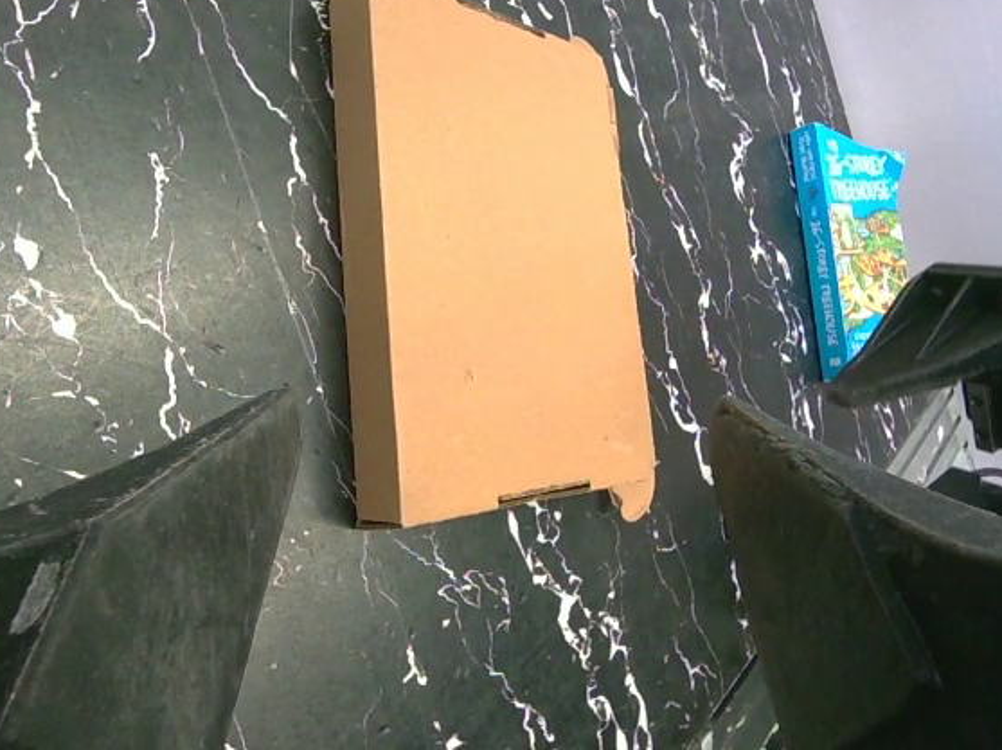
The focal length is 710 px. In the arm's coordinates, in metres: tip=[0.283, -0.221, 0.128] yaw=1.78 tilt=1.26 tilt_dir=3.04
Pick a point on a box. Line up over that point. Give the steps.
Box: at (495, 340)
Going straight down, the gripper lands at: (261, 445)
Error right in the picture ~ 0.070 m
Error up in the picture ~ 0.041 m
Picture right, in the arm's axes = (cos(yaw), sin(yaw)) = (cos(1.78), sin(1.78)) = (-0.208, 0.978)
Picture up, in the arm's axes = (-sin(yaw), cos(yaw)) = (-0.978, -0.208)
Move = error right * picture right + error up * picture up = 0.070 * (-0.208, 0.978) + 0.041 * (-0.978, -0.208) = (-0.055, 0.060) m
New position = tip + move = (0.283, -0.221) + (-0.055, 0.060) = (0.228, -0.161) m
Distance to move = sqrt((-0.055)**2 + 0.060**2) = 0.081 m
Lined up before moving (within 0.02 m)? 0.081 >= 0.02, so no
